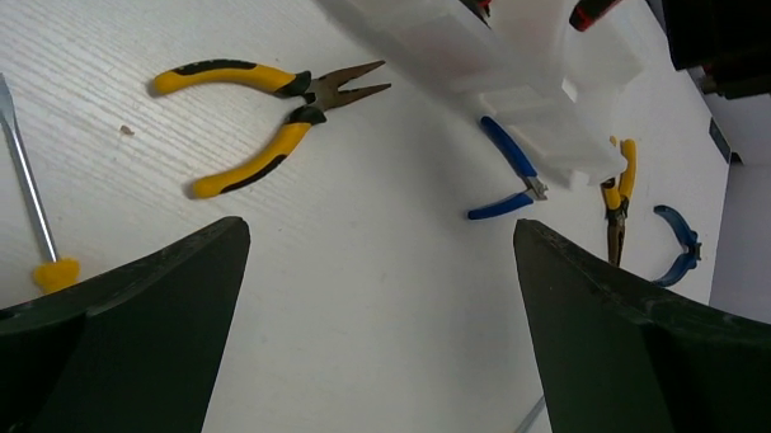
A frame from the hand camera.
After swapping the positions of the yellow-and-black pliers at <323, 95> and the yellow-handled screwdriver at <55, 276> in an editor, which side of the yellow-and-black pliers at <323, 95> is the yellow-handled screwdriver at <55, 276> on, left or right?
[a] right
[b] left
a
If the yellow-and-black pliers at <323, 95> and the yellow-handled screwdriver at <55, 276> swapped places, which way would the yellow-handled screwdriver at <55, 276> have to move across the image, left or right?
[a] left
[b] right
b
